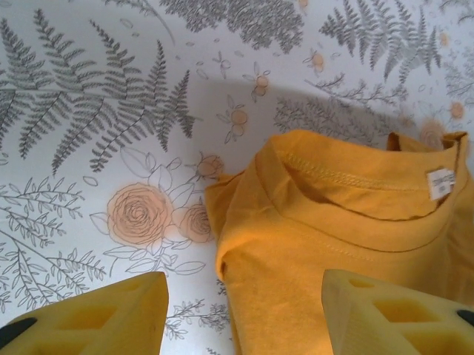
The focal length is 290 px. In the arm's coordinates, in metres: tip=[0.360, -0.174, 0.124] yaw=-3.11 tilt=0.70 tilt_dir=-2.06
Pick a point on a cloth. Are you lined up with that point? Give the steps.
Cloth: pixel (318, 203)
Spot straight below the gripper: (182, 251)
Gap right in the image ≈ 0.056 m
Gap up in the image ≈ 0.028 m
Image right, in the arm's axes = (cos(yaw), sin(yaw)) = (cos(-3.11), sin(-3.11)) = (-1.000, -0.032)
Image up, in the arm's axes = (-sin(yaw), cos(yaw)) = (0.032, -1.000)
Move = gap right * image right + gap up * image up = 0.056 * (-1.000, -0.032) + 0.028 * (0.032, -1.000) = (-0.055, -0.030) m
Goal = tip + move = (0.360, -0.174) + (-0.055, -0.030) = (0.305, -0.204) m
Distance to move = sqrt((-0.055)^2 + (-0.030)^2) = 0.063 m
Lined up (within 0.02 m)? 0.063 >= 0.02, so no
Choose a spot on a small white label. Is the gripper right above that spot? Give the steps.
Small white label: pixel (441, 179)
Spot straight below the gripper: (182, 251)
Gap right in the image ≈ 0.153 m
Gap up in the image ≈ 0.044 m
Image right, in the arm's axes = (cos(yaw), sin(yaw)) = (cos(-3.11), sin(-3.11)) = (-1.000, -0.032)
Image up, in the arm's axes = (-sin(yaw), cos(yaw)) = (0.032, -1.000)
Move = gap right * image right + gap up * image up = 0.153 * (-1.000, -0.032) + 0.044 * (0.032, -1.000) = (-0.152, -0.049) m
Goal = tip + move = (0.360, -0.174) + (-0.152, -0.049) = (0.208, -0.223) m
Distance to move = sqrt((-0.152)^2 + (-0.049)^2) = 0.160 m
Lined up (within 0.02 m)? 0.160 >= 0.02, so no
